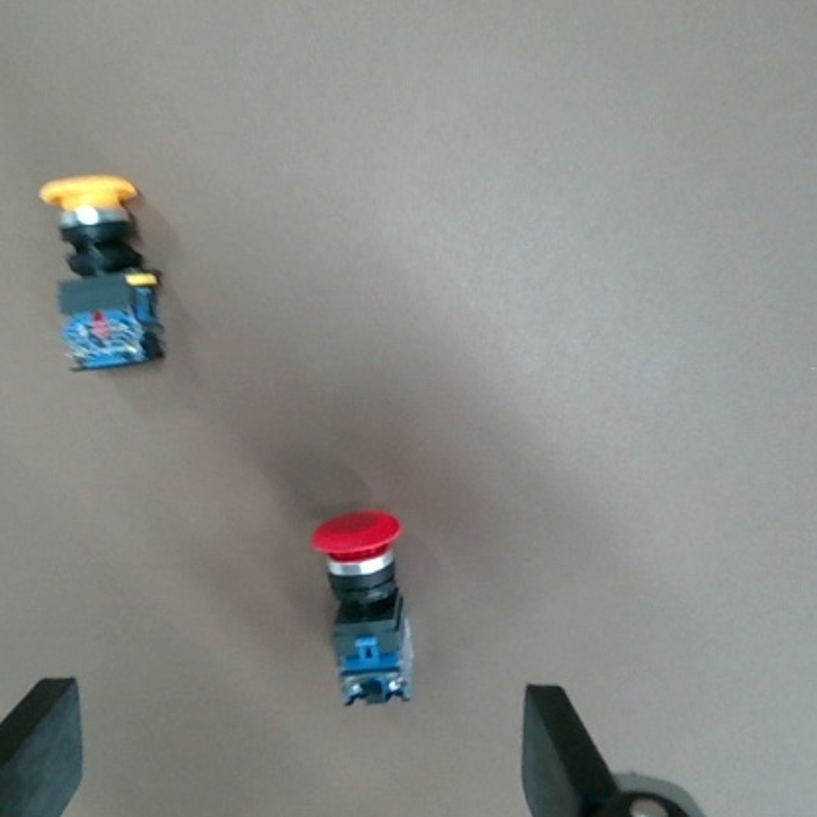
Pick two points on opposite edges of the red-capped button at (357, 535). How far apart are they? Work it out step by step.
Real size ≈ 3.6 cm
Edges: (313, 535), (399, 535)
Size in pixels = 399 − 313 = 86 px
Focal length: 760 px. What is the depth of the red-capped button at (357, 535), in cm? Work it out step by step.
Distance = focal length × real size ÷ size in pixels = 760 × 3.6 ÷ 86 = 31.8 cm
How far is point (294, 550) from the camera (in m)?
0.35
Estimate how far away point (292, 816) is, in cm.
37.3
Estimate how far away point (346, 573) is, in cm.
31.7
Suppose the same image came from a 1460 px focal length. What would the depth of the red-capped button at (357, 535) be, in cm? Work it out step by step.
Distance = focal length × real size ÷ size in pixels = 1460 × 3.6 ÷ 86 = 61.1 cm
